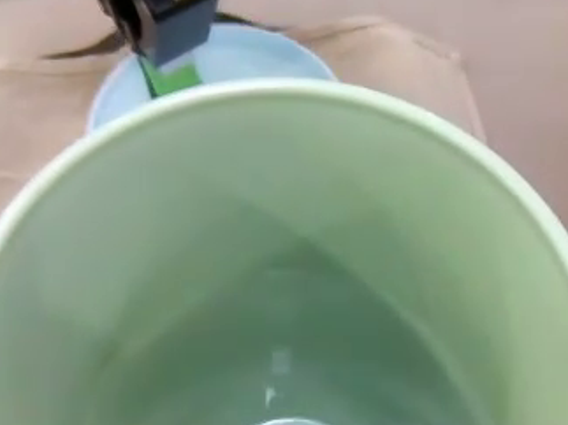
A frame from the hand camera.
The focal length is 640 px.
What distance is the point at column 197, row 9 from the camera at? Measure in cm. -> 21.4
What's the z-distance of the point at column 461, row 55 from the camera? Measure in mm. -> 422
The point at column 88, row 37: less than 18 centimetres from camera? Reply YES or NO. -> NO
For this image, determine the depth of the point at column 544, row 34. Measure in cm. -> 43.9
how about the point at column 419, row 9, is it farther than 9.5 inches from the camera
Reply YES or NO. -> YES
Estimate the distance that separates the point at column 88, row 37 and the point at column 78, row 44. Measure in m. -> 0.010
